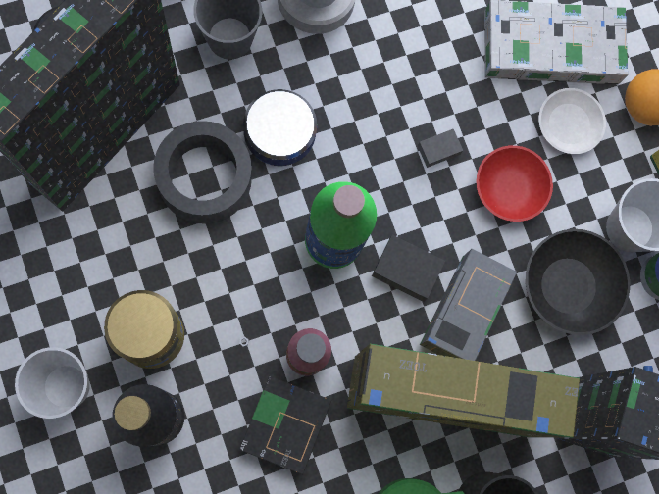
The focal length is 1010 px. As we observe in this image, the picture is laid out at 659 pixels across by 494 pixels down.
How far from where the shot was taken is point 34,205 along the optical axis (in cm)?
115.8

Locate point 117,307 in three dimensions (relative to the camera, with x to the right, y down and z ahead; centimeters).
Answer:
(-21.7, 6.2, 103.4)

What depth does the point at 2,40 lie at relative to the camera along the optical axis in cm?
119.1

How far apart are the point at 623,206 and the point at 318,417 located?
0.444 m

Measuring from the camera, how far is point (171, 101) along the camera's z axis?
3.911ft

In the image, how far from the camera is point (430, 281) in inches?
44.99

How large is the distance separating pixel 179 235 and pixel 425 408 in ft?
1.194

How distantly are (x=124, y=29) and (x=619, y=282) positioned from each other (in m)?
0.623

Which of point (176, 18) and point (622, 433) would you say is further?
point (176, 18)

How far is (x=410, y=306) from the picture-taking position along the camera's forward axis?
1.166 meters

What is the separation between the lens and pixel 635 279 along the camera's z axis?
3.907 ft

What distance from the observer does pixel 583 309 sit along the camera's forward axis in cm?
117.5

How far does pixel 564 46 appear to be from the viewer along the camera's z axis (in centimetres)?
120.2

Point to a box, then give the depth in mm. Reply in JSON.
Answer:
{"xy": [285, 424], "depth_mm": 1103}

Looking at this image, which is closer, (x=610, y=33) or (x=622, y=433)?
(x=622, y=433)

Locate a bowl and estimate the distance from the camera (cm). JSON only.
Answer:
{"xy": [577, 281], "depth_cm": 118.1}

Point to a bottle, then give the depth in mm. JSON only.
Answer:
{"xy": [339, 224], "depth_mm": 1005}

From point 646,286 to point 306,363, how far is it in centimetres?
42.3

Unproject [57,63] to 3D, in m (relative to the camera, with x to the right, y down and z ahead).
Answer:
(-0.242, -0.163, 0.900)
